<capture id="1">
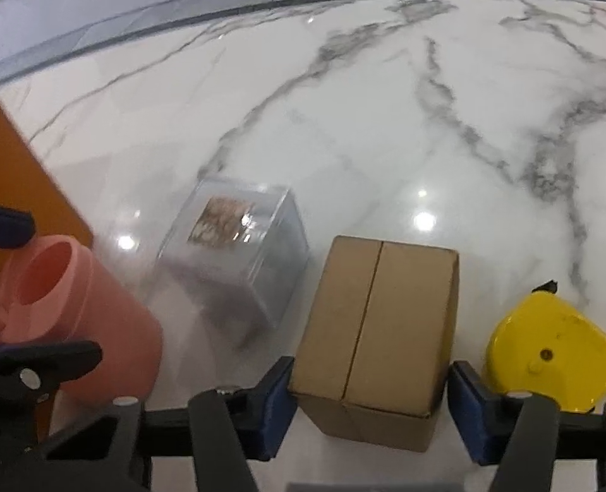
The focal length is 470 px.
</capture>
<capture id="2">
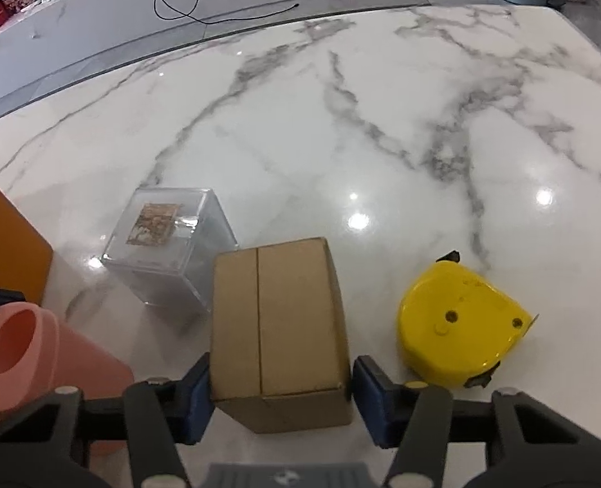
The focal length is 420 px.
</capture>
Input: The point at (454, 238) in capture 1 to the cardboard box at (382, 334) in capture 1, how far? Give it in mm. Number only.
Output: 112
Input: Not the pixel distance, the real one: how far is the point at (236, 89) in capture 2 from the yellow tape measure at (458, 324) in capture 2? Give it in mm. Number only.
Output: 259
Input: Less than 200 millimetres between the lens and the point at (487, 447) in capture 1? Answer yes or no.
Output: Yes.
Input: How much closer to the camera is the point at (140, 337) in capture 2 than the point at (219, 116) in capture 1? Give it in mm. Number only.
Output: 109
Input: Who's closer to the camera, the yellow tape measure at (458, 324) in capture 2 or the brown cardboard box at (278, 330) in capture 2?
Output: brown cardboard box
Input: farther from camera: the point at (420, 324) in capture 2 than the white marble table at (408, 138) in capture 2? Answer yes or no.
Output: No.
